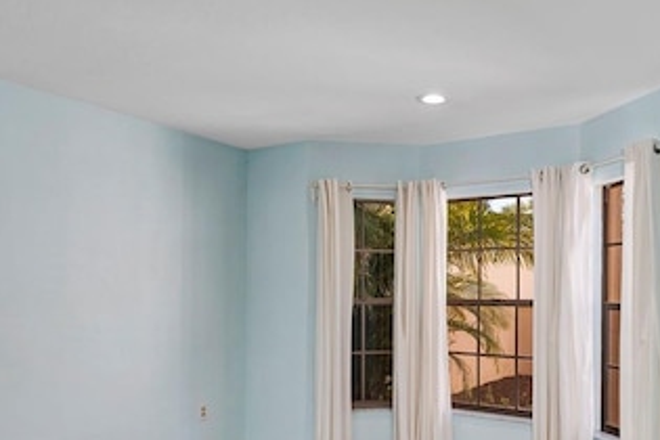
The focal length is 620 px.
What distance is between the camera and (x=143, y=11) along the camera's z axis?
2.56m

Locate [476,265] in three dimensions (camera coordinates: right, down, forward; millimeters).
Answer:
(1106, 353, 4630)

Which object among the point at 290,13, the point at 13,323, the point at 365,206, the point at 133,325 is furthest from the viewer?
the point at 365,206

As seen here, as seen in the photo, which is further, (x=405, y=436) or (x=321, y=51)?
(x=405, y=436)

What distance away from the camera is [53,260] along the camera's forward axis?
11.7 ft

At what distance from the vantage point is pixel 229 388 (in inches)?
185

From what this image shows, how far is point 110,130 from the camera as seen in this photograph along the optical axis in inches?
157

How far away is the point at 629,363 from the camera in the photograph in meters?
3.36

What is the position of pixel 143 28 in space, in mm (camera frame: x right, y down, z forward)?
(-785, -793, 2721)

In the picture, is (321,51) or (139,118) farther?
(139,118)

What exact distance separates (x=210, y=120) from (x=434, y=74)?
1.63 m

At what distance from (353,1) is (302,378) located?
298 cm

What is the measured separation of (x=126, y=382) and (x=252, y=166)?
1989mm

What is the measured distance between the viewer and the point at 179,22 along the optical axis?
2.65m

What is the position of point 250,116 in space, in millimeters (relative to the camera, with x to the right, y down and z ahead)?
(-513, -650, 4093)

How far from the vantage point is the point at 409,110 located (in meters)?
3.89

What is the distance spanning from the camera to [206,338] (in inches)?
179

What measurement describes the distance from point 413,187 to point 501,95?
47.3 inches

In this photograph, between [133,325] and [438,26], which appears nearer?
[438,26]

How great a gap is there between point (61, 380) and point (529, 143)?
134 inches

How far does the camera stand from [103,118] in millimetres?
3945

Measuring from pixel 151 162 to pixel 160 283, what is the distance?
83 centimetres

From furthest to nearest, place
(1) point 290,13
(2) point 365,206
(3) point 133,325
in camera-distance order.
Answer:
(2) point 365,206 → (3) point 133,325 → (1) point 290,13
